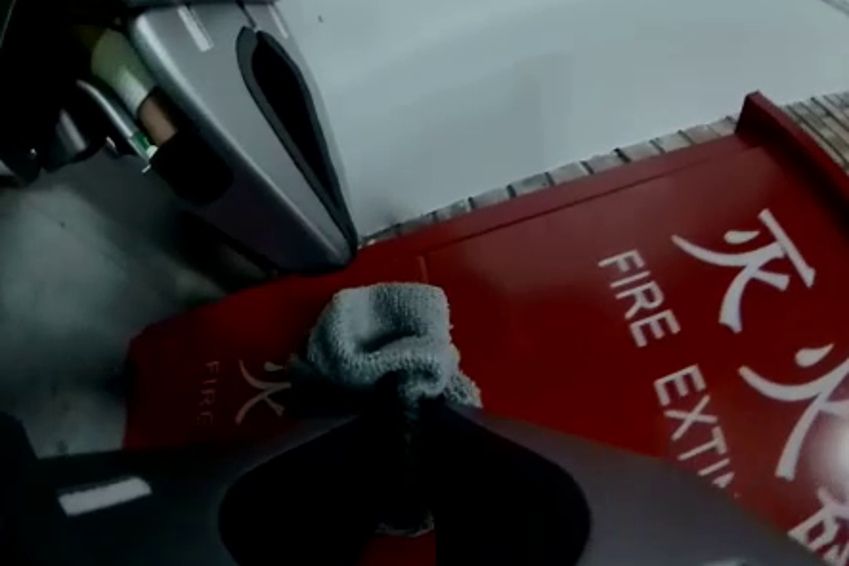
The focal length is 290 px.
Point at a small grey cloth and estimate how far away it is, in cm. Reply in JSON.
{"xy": [381, 331], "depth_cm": 11.9}
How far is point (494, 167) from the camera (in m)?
0.395
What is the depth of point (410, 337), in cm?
11.6
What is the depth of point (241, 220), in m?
0.079
